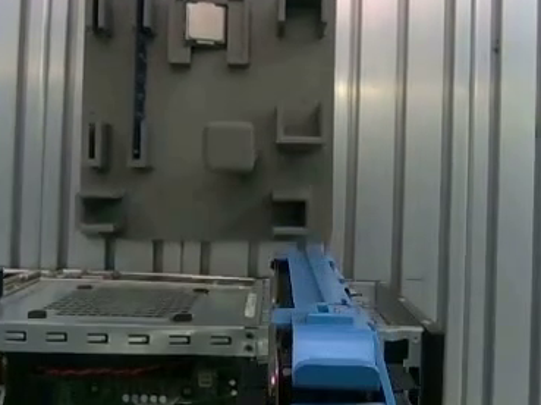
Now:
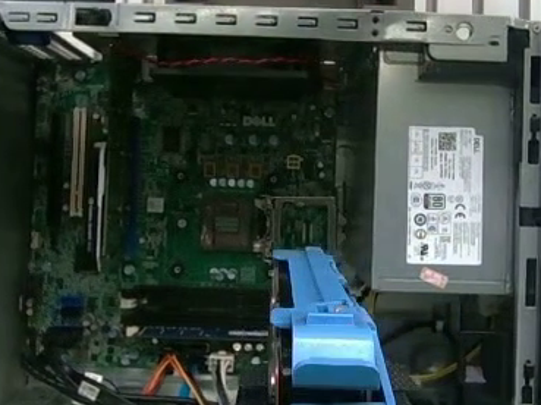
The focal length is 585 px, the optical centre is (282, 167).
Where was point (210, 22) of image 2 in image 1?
[81, 341]
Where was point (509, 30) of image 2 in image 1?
[387, 339]
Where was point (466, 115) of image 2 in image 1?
out of view
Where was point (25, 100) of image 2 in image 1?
out of view
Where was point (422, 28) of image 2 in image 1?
hidden
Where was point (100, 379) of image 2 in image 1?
out of view
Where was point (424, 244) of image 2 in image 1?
out of view
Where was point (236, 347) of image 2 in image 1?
out of view
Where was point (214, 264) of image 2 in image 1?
out of view
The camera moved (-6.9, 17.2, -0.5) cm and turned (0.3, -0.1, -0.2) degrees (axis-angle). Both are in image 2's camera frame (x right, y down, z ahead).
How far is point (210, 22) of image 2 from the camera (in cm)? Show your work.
In image 1: (81, 341)
Lens distortion: small
Corrected for the turn = (81, 341) rotated by (-0.3, 0.1, 0.2) degrees = (81, 344)
Parallax in y = 344 - 22 = 322 px
Pixels from centre = 344 - 167 = 177 px
Depth = (focal length · move down - pixels from centre · move ahead) / parallax = (585 · 17.2 - 177 · (-0.5)) / 322 = (10062 - (-88.5)) / 322 = 10150.5 / 322 = 31.5 cm
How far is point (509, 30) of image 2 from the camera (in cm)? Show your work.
In image 1: (387, 339)
Lens distortion: small
Corrected for the turn = (387, 339) rotated by (-0.3, 0.1, 0.2) degrees = (388, 343)
Parallax in y = 343 - 30 = 313 px
Pixels from centre = 343 - 167 = 176 px
Depth = (focal length · move down - pixels from centre · move ahead) / parallax = (585 · 17.2 - 176 · (-0.5)) / 313 = (10062 - (-88)) / 313 = 10150 / 313 = 32.4 cm
